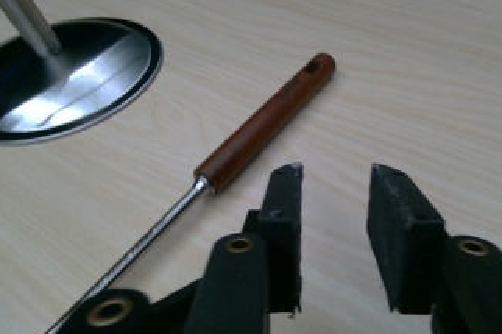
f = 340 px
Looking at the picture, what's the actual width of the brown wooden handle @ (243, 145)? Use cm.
Approximately 1.5 cm
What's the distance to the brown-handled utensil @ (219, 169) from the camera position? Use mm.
Approximately 176 mm
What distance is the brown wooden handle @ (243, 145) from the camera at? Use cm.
Approximately 18.7 cm
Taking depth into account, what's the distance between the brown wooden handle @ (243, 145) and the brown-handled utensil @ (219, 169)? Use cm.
Approximately 2.0 cm
